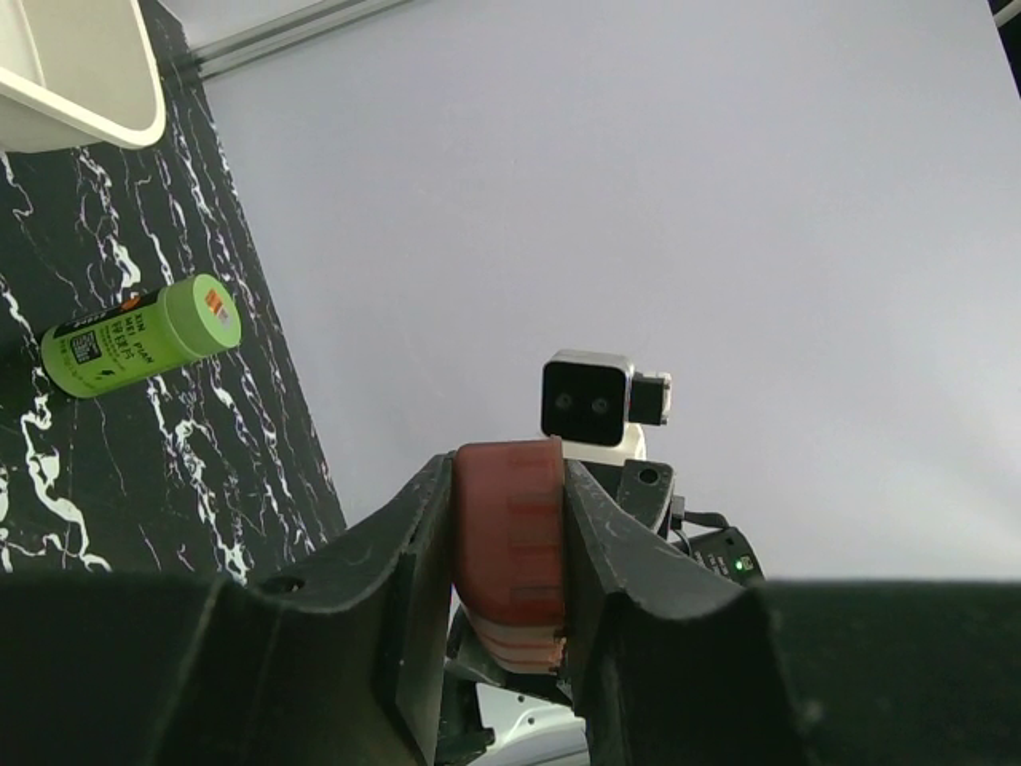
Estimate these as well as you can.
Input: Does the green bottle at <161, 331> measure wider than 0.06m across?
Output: no
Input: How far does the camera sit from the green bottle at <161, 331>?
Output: about 37.3cm
